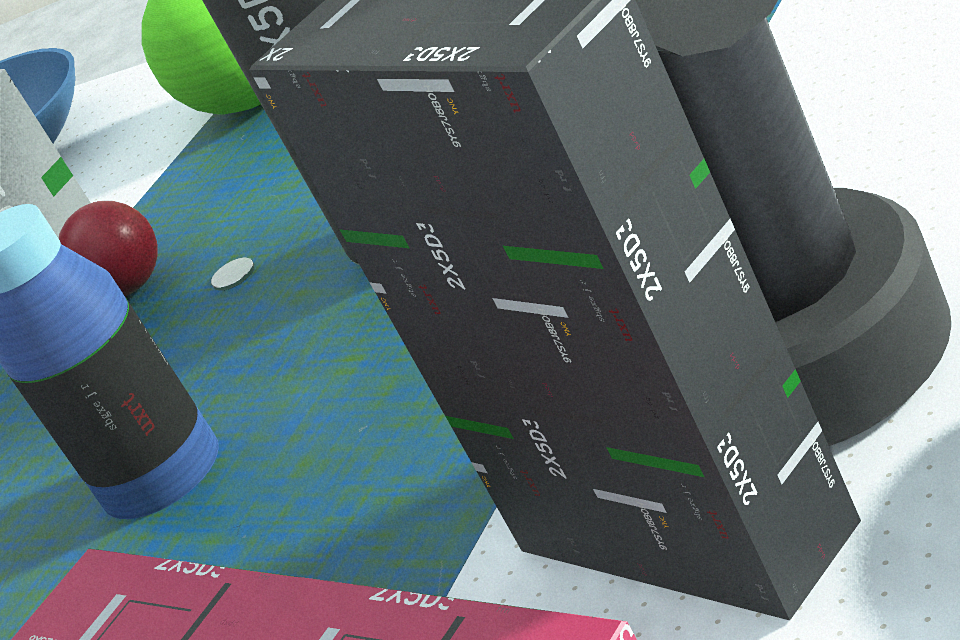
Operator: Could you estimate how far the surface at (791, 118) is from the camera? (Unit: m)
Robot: 0.492m
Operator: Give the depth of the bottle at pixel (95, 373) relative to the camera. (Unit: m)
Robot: 0.607m
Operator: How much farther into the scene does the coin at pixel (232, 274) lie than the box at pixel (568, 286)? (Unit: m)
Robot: 0.314m
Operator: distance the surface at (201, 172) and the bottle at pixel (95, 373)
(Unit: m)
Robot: 0.249m
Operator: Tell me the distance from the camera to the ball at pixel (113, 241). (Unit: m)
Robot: 0.750m
